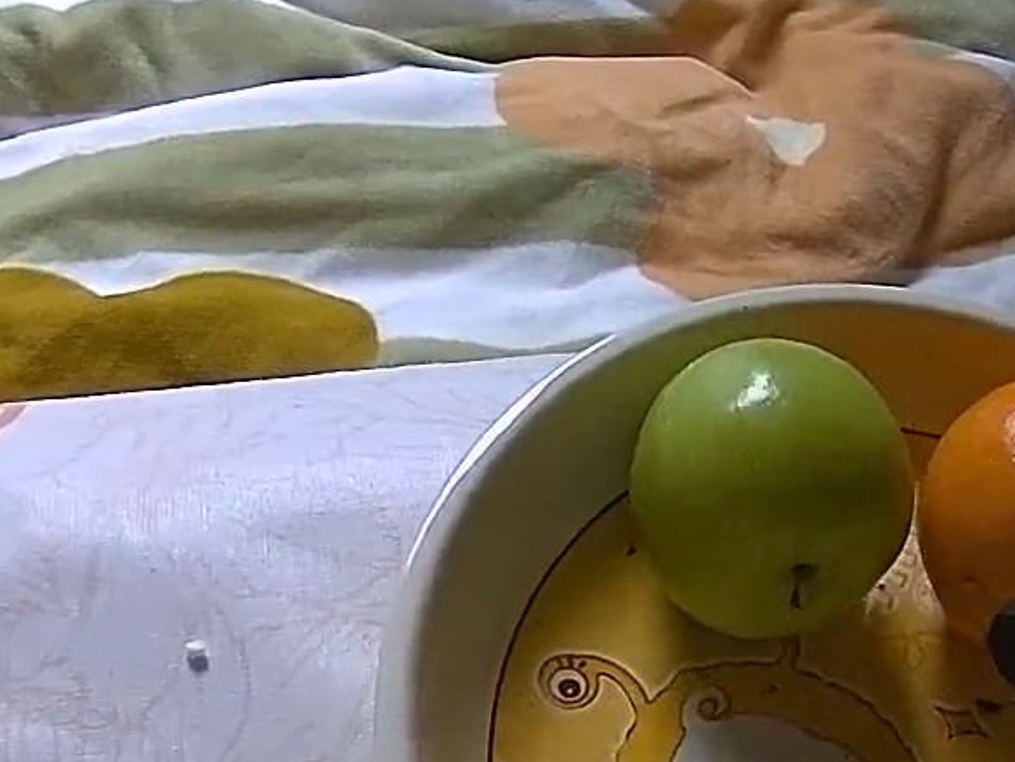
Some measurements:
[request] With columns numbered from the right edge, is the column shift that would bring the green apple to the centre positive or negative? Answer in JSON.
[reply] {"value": "positive"}
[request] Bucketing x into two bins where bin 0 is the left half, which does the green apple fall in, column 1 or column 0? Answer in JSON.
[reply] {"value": "column 1"}
